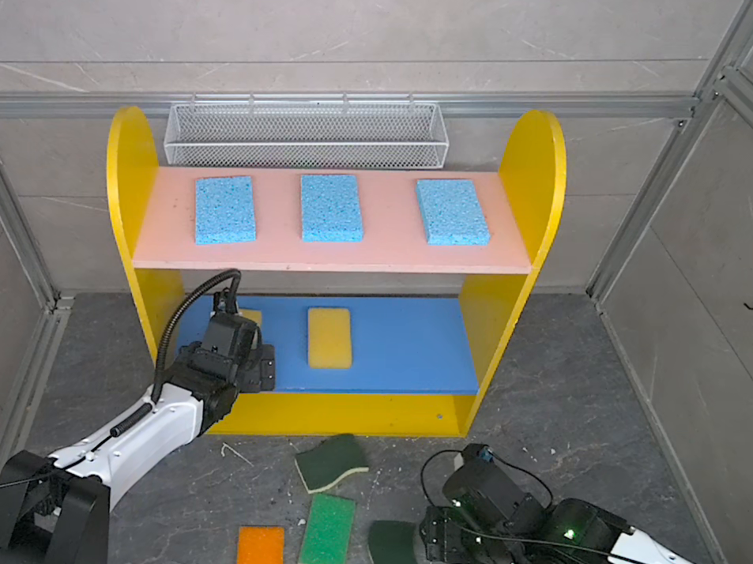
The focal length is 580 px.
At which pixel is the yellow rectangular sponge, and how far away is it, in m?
(329, 333), 0.949 m
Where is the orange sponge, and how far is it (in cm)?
(259, 554), 86.2 cm
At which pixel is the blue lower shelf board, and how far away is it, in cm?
(399, 344), 94.7 cm
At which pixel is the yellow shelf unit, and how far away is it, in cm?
(386, 306), 99.0 cm
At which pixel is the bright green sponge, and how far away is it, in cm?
(325, 543), 87.1 cm
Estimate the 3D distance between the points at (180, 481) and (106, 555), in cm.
45.7
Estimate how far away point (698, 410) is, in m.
0.98
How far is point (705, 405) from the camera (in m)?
0.97
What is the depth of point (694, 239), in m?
0.99
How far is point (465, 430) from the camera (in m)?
0.99
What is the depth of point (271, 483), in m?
0.95
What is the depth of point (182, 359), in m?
0.85
